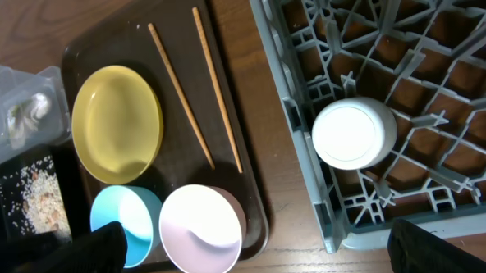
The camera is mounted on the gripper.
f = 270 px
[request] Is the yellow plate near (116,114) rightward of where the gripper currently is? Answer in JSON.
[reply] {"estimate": false}
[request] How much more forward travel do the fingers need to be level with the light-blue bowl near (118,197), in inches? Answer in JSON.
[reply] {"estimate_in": 10}
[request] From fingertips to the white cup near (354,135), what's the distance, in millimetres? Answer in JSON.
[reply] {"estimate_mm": 147}
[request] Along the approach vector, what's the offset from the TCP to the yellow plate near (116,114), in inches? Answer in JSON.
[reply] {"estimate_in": 13}
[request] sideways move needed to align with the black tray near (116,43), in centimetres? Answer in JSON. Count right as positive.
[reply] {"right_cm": -22}
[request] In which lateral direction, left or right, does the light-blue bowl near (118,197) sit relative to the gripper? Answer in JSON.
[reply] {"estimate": "left"}
